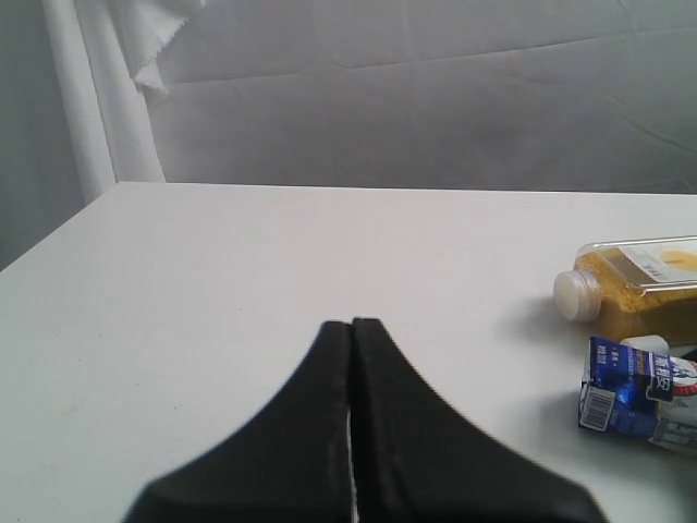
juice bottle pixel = (x=637, y=286)
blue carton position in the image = (x=643, y=398)
